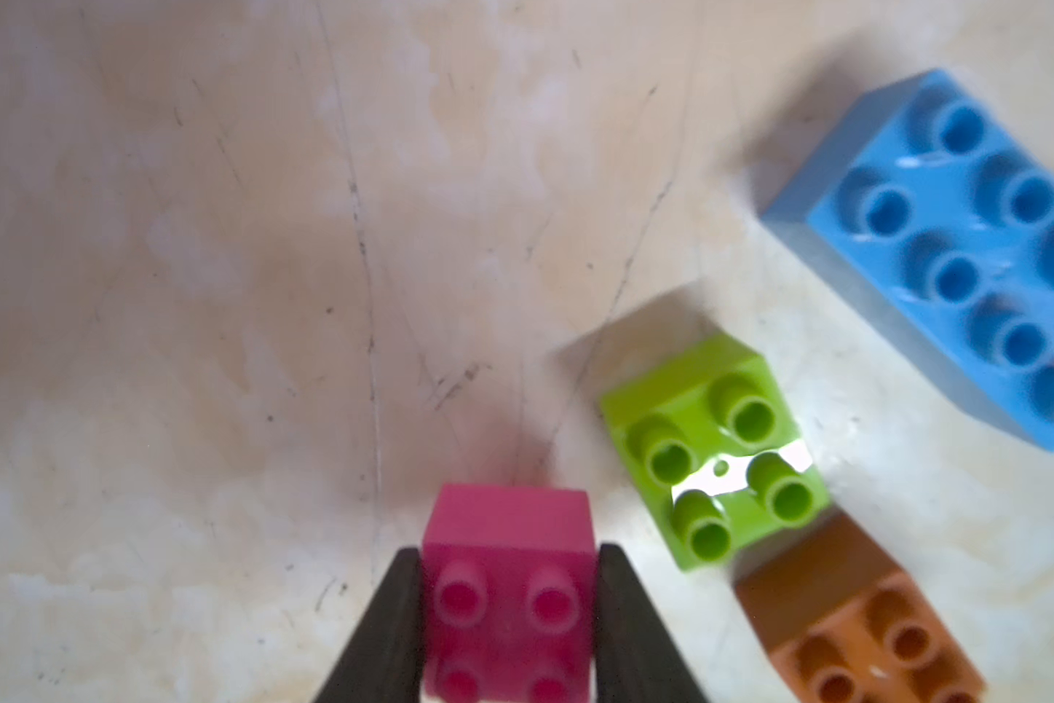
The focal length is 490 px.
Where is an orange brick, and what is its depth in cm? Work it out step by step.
Position in the image: (857, 636)
Opposite edges: (794, 694), (926, 600)
Apparent size = √((926 − 794)² + (694 − 600)²) = 162 px
Actual size ≈ 3.1 cm
Depth = focal length × actual size / apparent size = 490 × 3.1 / 162 = 9.4 cm
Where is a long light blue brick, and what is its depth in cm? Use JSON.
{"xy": [985, 258], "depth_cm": 8.6}
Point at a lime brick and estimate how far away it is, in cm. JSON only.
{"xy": [715, 449], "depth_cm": 9.2}
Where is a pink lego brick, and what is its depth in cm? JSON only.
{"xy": [508, 620], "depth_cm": 8.7}
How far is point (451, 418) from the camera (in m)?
0.115
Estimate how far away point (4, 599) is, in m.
0.129
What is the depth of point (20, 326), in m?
0.117
